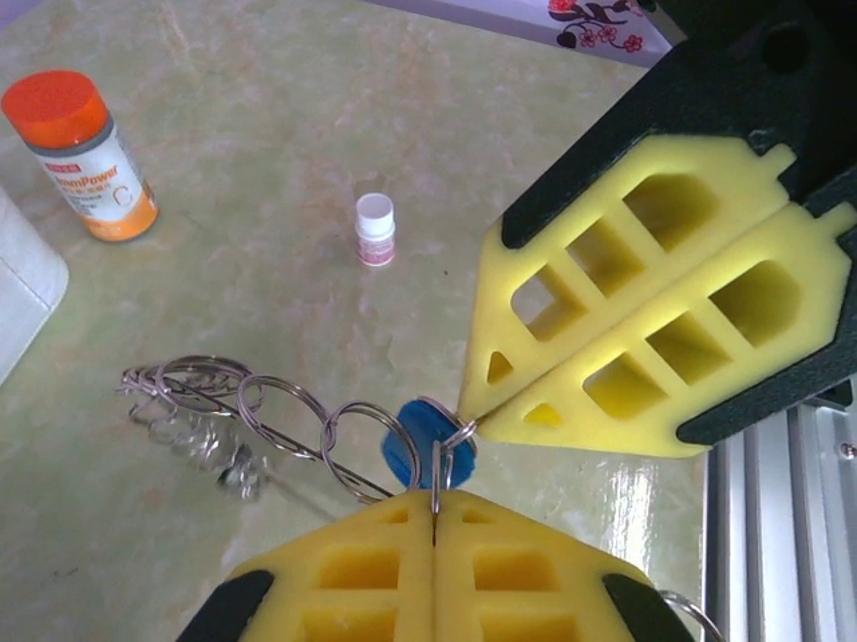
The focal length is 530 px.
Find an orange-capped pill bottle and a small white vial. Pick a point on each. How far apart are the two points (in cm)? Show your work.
Orange-capped pill bottle: at (55, 107), depth ≈ 30.8 cm
Small white vial: at (376, 226), depth ≈ 36.2 cm
Difference in the image plane ≈ 19.5 cm
Depth difference = 36.2 − 30.8 = 5.4 cm
Total distance = √(difference in the image plane² + depth difference²) = √(19.5² + 5.4²) = 20.2 cm
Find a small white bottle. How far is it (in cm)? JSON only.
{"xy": [34, 273], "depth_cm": 33.1}
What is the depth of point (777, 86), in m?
0.07
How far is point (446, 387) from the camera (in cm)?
34.9
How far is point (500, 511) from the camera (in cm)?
8.1
